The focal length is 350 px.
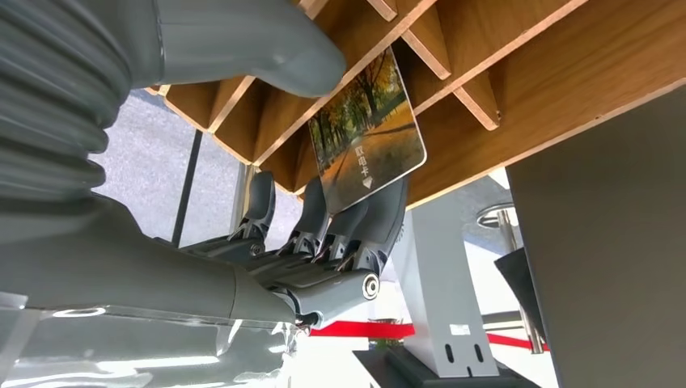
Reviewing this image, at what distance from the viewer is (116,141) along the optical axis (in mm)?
1598

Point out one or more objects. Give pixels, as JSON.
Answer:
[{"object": "brown wooden slotted box", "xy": [518, 73]}]
